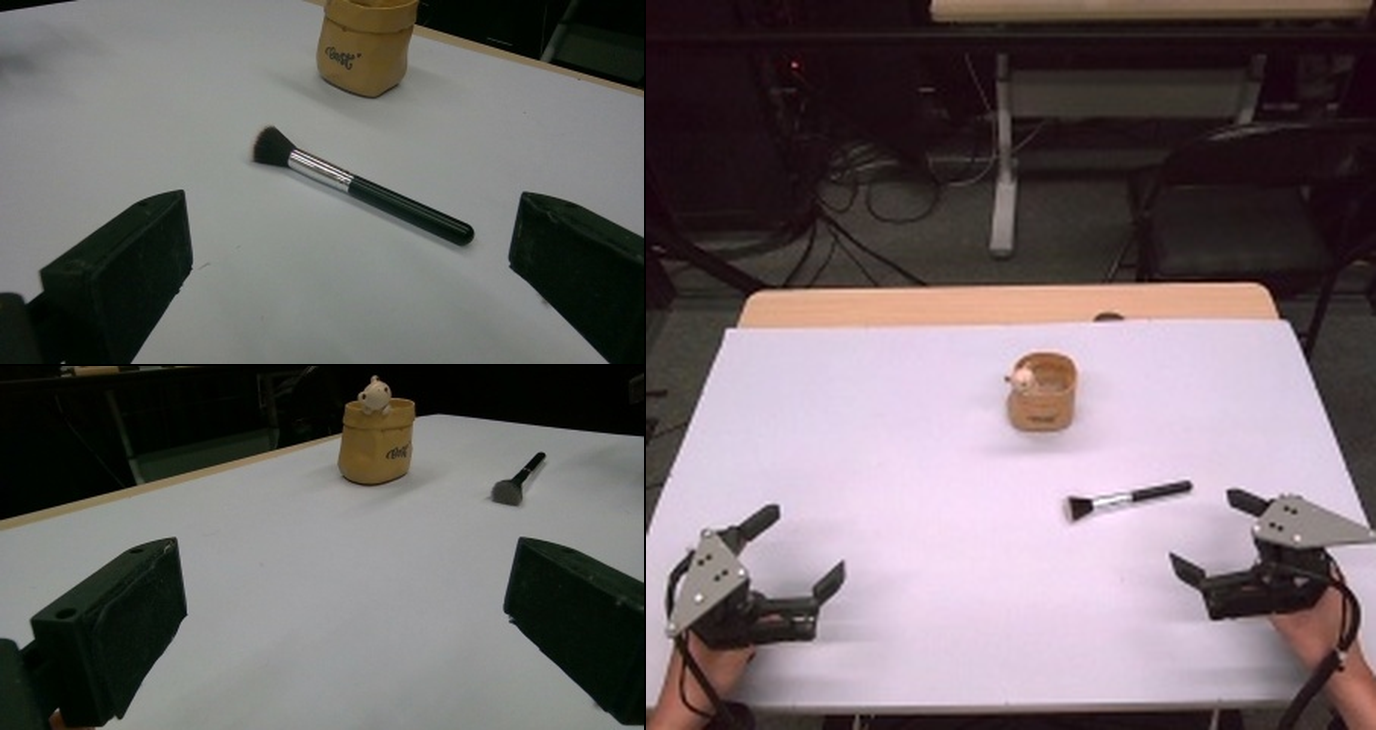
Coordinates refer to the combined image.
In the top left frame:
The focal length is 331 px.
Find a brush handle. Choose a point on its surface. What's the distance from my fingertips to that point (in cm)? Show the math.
Where the fingertips would meet: pixel (347, 207), depth ≈ 11.2 cm
Brush handle: pixel (410, 211), depth ≈ 18.6 cm
Ahead = object depth - fingertip depth = 18.6 - 11.2 = 7.4 cm
Right of the fingertips ≈ 4.2 cm
Down from the fingertips ≈ 0.8 cm
Straight-line distance = √(ahead² + right² + down²) = √(7.4² + 4.2² + 0.8²) = 8.5 cm
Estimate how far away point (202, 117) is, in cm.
27.1
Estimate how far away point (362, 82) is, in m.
0.288
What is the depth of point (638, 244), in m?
0.062
